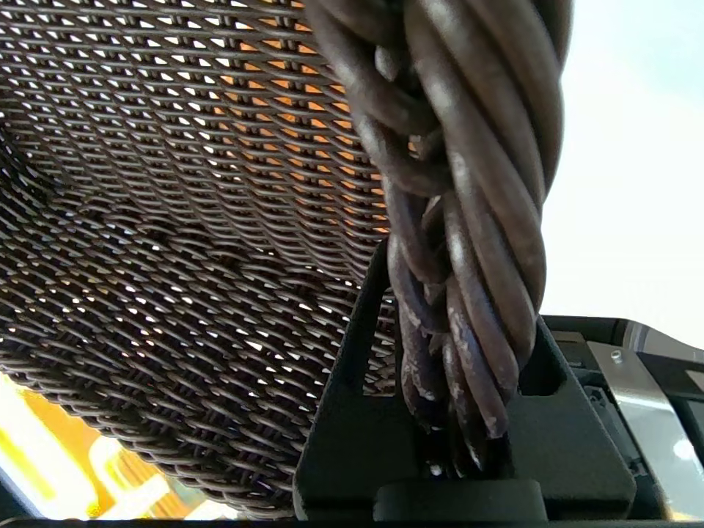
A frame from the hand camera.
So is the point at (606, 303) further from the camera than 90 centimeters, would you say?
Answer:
No.
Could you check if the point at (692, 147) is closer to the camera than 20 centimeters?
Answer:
No.
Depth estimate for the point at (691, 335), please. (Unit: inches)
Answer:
12.9 inches from the camera.
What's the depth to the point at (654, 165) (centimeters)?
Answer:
Its depth is about 29.1 centimeters.
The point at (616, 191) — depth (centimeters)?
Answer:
Approximately 32.1 centimeters.
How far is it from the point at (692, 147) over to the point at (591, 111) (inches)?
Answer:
They're about 2.6 inches apart.
